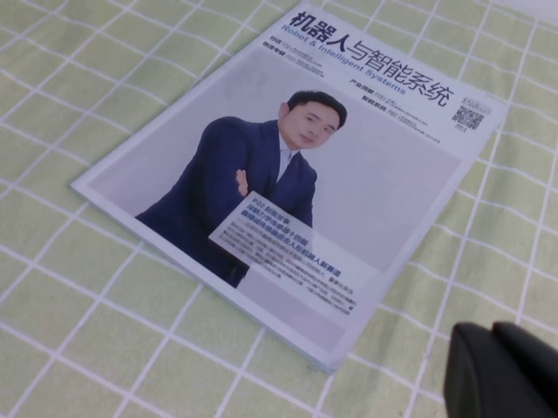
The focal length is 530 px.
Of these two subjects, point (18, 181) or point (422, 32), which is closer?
point (18, 181)

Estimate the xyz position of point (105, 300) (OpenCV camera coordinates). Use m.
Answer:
(-0.105, 0.049, 0.325)

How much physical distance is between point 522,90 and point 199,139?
0.289 meters

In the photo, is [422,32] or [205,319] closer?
[205,319]

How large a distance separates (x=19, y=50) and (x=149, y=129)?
133 millimetres

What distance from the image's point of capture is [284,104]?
1.405 ft

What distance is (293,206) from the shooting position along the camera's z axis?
1.235 ft

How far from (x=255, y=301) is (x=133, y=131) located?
0.536ft

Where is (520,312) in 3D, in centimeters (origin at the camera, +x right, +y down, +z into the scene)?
(16.1, 6.1, 35.2)

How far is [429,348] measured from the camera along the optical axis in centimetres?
33.2

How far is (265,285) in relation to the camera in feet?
1.120

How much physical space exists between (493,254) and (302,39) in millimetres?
248

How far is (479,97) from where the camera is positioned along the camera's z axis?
1.504 feet

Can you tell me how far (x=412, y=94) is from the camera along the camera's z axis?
45.2cm

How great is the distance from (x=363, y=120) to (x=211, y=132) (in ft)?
0.404

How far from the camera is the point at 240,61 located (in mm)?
450

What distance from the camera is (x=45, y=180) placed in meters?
0.366

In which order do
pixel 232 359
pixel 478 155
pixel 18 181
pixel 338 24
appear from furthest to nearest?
pixel 338 24
pixel 478 155
pixel 18 181
pixel 232 359

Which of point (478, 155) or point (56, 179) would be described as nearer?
point (56, 179)

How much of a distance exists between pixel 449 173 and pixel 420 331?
5.33 inches

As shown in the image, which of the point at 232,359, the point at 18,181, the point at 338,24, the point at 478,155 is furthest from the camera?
the point at 338,24

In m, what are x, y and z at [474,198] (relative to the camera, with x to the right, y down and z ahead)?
(0.148, -0.017, 0.399)

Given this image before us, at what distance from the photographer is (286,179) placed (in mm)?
388
